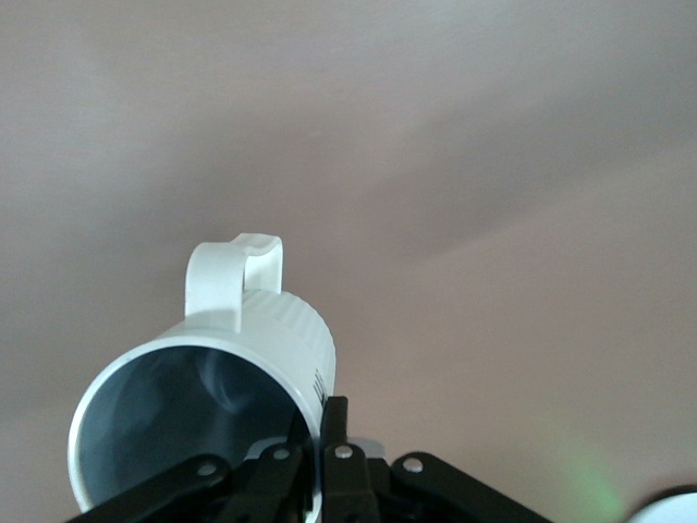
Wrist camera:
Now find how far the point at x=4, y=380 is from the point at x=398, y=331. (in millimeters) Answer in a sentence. In the real scene, the point at x=398, y=331 and the point at x=4, y=380 are separated by 401mm, point to point.
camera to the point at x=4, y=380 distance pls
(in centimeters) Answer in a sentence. The z-distance from the camera to the point at x=4, y=380 is 42.4cm.
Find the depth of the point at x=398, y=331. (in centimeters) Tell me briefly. The point at x=398, y=331 appears at a camera distance of 41.9cm.
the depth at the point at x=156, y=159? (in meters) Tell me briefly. The camera is separated from the point at x=156, y=159 by 0.338m.
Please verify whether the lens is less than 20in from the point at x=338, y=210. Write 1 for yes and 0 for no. 1
